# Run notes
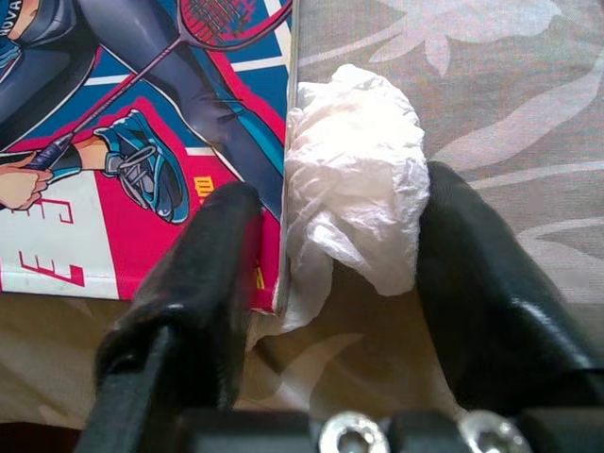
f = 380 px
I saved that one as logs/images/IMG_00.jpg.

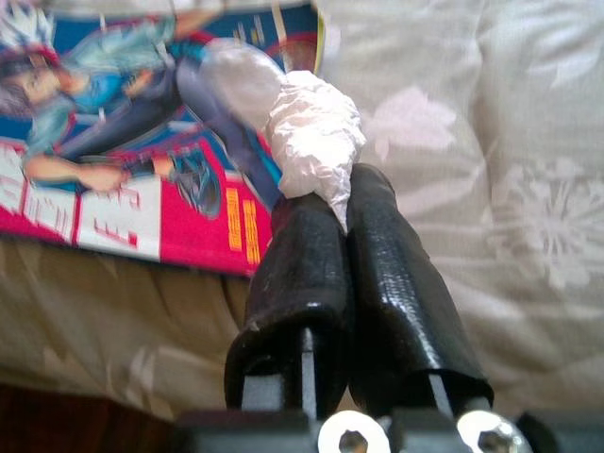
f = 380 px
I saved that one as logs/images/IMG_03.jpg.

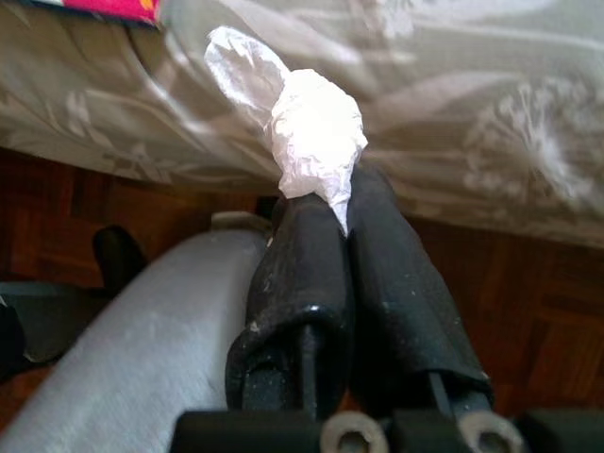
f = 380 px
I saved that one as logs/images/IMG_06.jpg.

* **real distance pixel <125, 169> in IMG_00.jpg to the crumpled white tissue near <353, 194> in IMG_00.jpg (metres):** 0.079
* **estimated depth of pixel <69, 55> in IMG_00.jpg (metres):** 0.133
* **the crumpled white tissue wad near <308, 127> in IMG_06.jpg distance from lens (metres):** 0.084
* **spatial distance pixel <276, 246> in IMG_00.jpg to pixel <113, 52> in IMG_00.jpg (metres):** 0.091
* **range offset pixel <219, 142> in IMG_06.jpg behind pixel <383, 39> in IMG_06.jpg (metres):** 0.040
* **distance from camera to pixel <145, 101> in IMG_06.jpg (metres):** 0.240
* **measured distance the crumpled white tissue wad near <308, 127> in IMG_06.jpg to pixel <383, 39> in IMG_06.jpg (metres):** 0.158
